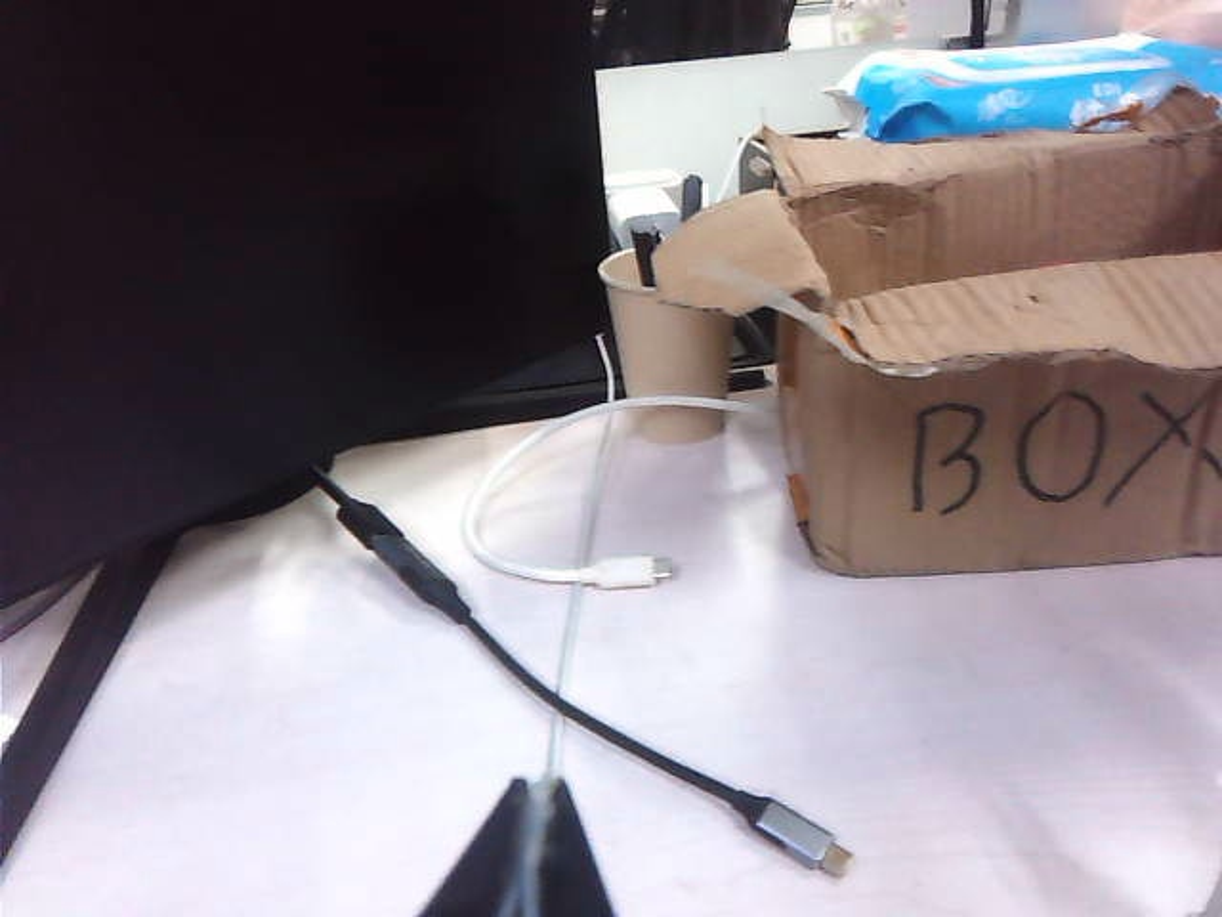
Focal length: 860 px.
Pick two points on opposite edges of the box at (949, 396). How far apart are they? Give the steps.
True size: about 19.4 cm
Edges: (935, 144), (959, 569)
Size in the image = sqrt((959 - 935)^2 + (569 - 144)^2) = 426 px
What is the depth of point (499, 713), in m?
0.312
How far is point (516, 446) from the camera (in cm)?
47.4
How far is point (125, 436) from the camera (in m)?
0.340
